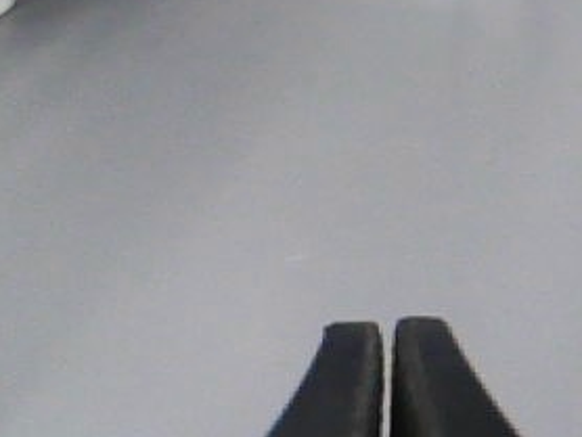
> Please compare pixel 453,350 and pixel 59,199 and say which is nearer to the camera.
Pixel 453,350.
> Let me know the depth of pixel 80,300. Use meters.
About 1.56 m.
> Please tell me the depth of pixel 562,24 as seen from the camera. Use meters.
About 1.98 m.
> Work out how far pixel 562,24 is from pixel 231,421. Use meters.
About 1.08 m.
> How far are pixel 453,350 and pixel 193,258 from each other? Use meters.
About 1.50 m.
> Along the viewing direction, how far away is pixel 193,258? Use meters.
About 1.59 m.
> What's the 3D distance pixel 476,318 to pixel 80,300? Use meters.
About 0.58 m.
